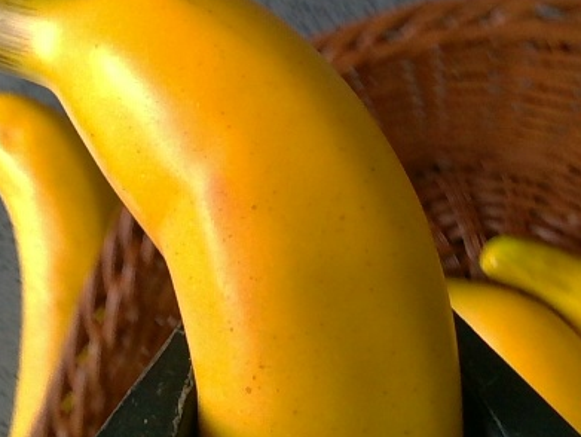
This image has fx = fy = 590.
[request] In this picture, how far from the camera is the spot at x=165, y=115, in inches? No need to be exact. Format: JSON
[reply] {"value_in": 3}
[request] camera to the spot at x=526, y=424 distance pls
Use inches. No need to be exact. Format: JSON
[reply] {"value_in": 3}
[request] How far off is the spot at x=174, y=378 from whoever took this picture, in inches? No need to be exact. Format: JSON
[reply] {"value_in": 3}
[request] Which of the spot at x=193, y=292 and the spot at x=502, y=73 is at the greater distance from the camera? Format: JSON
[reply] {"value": "spot at x=502, y=73"}
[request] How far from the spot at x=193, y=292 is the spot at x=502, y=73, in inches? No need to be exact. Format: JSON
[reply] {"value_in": 5}
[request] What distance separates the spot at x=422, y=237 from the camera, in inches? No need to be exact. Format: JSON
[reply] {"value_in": 3}
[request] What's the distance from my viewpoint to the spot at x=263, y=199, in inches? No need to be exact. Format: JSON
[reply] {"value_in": 3}
